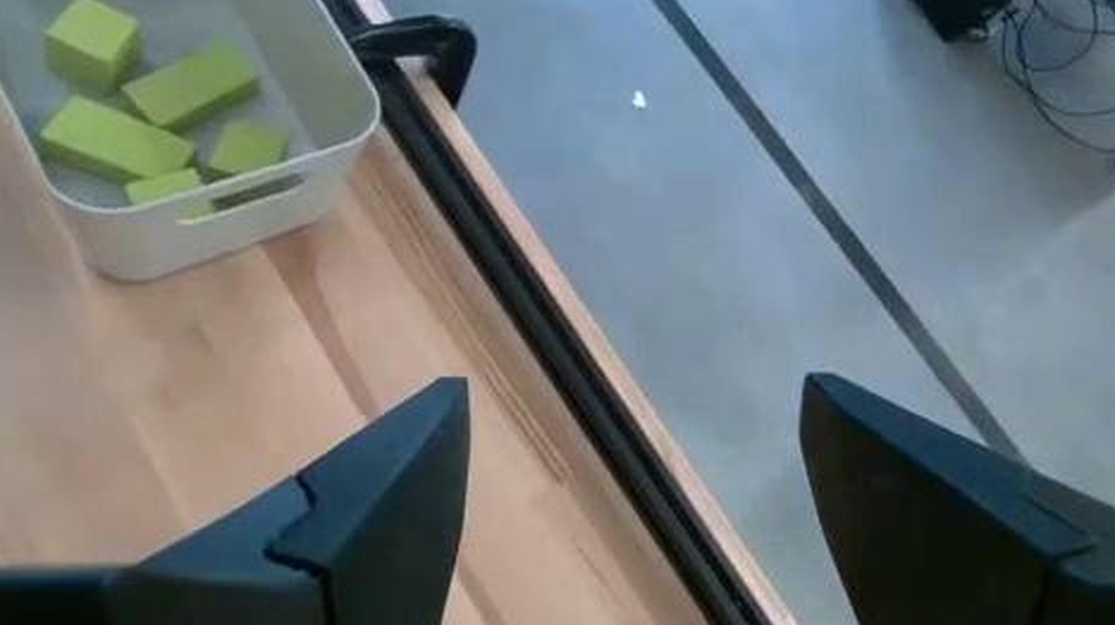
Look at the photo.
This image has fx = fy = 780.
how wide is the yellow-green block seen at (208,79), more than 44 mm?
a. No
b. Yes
a.
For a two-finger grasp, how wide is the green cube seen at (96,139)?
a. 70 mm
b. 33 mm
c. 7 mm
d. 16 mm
b.
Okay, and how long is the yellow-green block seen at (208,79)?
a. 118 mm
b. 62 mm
b.
